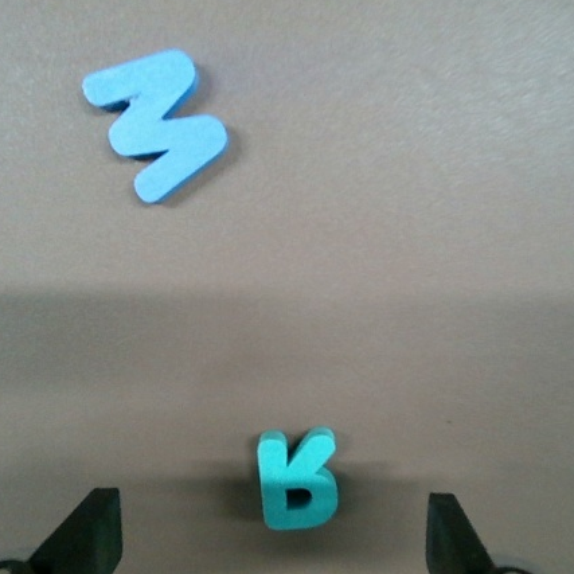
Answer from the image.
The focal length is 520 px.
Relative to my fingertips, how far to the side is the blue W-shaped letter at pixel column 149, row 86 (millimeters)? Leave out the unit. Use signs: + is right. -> -34
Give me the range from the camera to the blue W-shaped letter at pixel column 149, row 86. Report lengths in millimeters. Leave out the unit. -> 145
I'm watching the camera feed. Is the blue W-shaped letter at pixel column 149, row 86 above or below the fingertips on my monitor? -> above
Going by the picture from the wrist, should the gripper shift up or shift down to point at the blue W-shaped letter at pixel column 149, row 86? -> up
